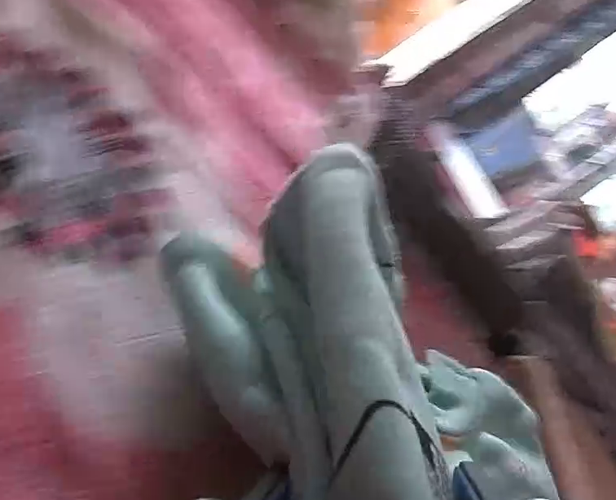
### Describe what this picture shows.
A motion-blurred, tilted view shows a pale green, fabric-like item in front of a pink, red and whitish patterned surface, with a cluttered background at the upper right.

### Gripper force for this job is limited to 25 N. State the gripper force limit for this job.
25 N

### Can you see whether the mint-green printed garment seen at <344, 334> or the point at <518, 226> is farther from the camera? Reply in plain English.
The point at <518, 226> is further away.

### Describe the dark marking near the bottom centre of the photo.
It is a thin, curved black line on a pale green surface.

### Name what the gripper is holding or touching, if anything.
A pale green, fabric-like item

